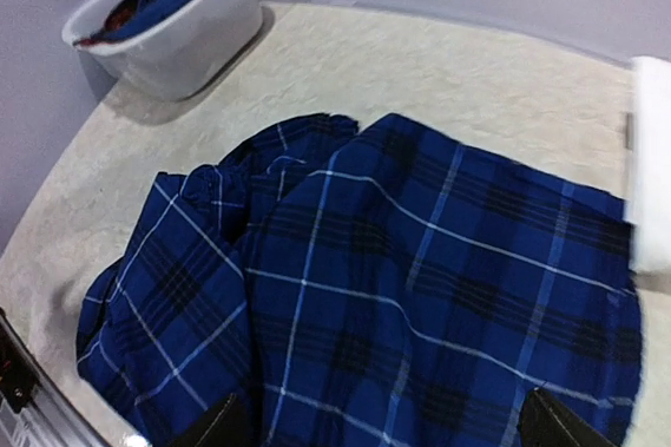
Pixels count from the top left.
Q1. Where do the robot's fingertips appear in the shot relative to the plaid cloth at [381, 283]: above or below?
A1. Below.

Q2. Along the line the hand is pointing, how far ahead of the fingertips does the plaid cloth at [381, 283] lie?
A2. 21.9 cm.

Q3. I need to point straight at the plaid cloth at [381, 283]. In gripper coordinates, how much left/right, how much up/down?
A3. Right by 0.2 cm / down by 11.0 cm.

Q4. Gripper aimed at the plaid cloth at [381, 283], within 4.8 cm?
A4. No.

